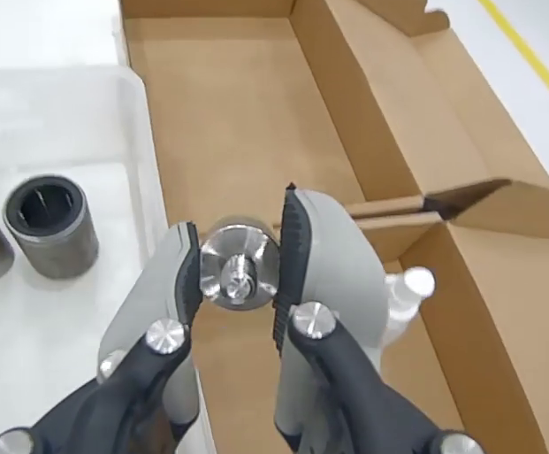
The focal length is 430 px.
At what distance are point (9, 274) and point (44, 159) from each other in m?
0.103

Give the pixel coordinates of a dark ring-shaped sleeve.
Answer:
(52, 225)

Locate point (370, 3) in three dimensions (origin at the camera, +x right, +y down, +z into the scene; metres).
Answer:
(0.120, -0.283, 0.537)

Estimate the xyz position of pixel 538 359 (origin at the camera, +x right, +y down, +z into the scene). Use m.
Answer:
(0.196, 0.100, 0.314)

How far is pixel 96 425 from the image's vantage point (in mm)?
69

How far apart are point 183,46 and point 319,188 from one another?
0.223 m

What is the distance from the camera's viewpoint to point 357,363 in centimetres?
8.2

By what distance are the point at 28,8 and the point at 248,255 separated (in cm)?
48.2

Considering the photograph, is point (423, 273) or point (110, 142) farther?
point (110, 142)

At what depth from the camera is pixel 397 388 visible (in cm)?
33.5

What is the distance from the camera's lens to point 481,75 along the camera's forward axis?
0.573 m

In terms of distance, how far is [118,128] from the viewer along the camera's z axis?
0.348 m

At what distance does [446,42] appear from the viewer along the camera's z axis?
599 millimetres

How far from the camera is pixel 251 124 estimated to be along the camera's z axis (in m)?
0.428

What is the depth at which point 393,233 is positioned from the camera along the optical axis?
33.9 cm

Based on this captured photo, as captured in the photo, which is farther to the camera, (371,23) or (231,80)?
(371,23)

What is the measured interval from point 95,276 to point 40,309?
4.5 centimetres

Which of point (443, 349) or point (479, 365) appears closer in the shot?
point (479, 365)
